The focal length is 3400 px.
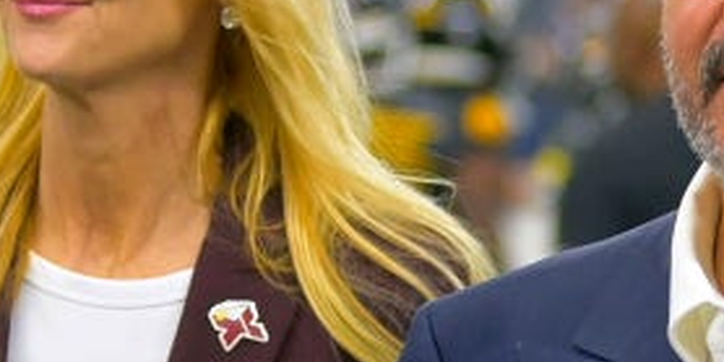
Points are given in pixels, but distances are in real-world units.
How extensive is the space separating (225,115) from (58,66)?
1.08 ft

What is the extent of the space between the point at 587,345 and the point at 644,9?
4.01 m

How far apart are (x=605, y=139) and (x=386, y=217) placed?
2793 millimetres

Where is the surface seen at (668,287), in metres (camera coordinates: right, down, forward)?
(0.31, 0.11, 3.45)

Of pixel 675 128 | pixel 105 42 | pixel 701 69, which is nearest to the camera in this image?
pixel 701 69

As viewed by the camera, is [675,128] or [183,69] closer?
[183,69]

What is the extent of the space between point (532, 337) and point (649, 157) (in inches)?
140

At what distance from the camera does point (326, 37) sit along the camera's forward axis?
449 centimetres

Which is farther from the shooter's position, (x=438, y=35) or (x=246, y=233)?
(x=438, y=35)

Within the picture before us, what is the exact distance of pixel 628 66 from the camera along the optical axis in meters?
7.42

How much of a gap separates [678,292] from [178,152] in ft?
3.91

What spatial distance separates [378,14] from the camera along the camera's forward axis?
8610mm

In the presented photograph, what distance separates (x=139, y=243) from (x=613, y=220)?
2803 mm

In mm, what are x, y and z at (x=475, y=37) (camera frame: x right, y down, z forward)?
(302, -383, 9090)

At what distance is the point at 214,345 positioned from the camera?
13.9 feet

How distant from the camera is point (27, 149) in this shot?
14.8 ft

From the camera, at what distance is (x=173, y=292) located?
4.33 metres

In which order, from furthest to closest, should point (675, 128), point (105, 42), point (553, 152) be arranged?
point (553, 152) → point (675, 128) → point (105, 42)

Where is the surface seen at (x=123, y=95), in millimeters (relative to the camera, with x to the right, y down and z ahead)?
(-304, -110, 4373)

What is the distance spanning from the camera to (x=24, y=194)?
4471 mm

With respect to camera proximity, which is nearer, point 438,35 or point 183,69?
point 183,69

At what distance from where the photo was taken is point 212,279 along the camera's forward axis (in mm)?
4290

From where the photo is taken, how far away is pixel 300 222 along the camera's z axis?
4362mm
